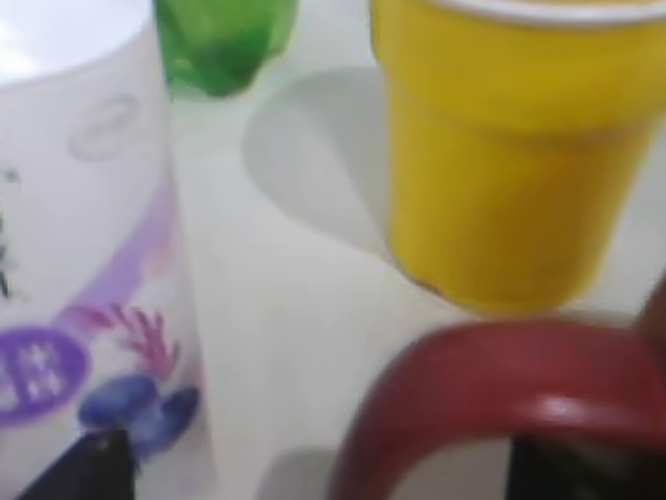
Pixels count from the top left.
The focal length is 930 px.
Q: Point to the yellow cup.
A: (538, 108)
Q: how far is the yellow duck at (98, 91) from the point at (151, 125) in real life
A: I don't see the yellow duck anywhere in the frame.
